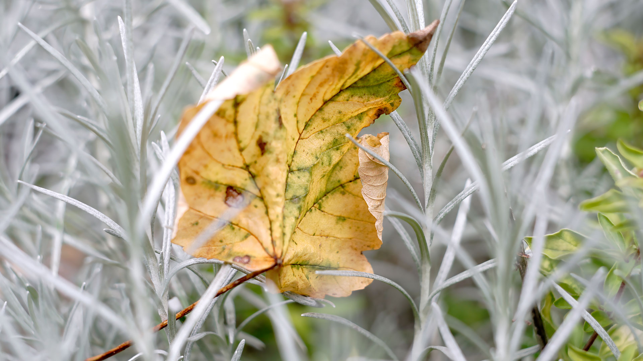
Is the camera more than 18 cm away from the green leaf at <560, 243>?
Options: No | Yes
No
What depth would a depth sensor at the camera report for the dry curled leaf fragment at <294, 169>?
Options: 1.4 cm | 6.0 cm | 12.7 cm | 2.9 cm
12.7 cm
Give me the depth of the narrow silvery leaf at <297, 54>.
Options: 28.8 cm | 57.4 cm | 14.4 cm | 114.4 cm
14.4 cm
How far into the scene is the thin brown twig at <534, 309>, counting from the camera?
Options: 27.9 cm | 13.2 cm
13.2 cm
